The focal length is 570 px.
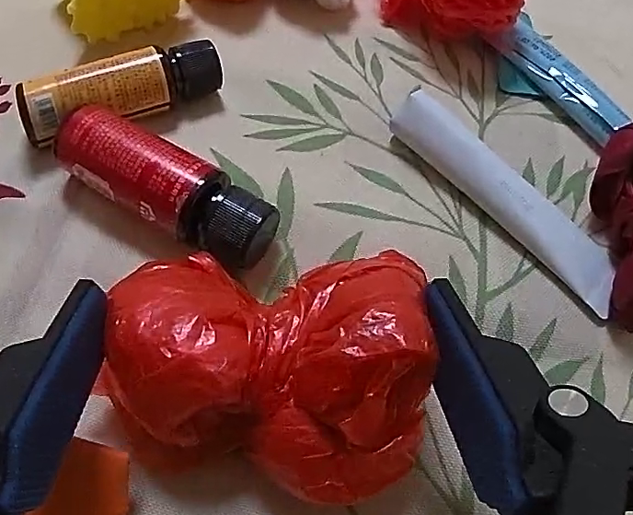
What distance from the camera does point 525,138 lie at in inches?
7.70

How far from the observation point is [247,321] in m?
0.115

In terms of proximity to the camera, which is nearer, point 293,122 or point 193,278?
point 193,278

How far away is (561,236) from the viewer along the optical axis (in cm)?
16.2

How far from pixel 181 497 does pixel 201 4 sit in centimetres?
20.0

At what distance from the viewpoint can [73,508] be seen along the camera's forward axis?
107 mm

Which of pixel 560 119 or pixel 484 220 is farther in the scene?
pixel 560 119

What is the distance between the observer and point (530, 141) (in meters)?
0.195

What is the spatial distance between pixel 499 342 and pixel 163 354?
62 mm

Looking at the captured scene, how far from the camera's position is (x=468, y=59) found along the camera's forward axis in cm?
21.9

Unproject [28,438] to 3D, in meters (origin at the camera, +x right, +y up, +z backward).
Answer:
(-0.041, -0.029, -0.074)

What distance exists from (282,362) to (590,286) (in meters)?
0.100

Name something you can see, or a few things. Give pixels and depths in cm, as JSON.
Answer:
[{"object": "crumpled red plastic bag", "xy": [271, 385], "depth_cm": 11.0}]

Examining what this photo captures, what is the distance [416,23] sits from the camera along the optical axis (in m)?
0.228

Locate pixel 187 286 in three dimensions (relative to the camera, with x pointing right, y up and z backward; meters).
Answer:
(-0.027, -0.007, -0.120)

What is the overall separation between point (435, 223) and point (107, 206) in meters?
0.101

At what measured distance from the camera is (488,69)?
0.710ft
